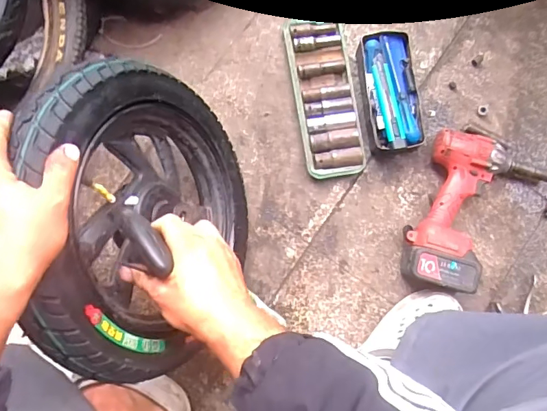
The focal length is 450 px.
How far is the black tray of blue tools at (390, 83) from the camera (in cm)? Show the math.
Edges: (378, 32), (400, 150)
Physical span ~ 19.9 cm
Span in pixels = sqrt((400 - 378)**2 + (150 - 32)**2) = 120 px
Distance from the camera = focal length * physical span / span in pixels = 450 * 19.9 / 120 = 74.6 cm
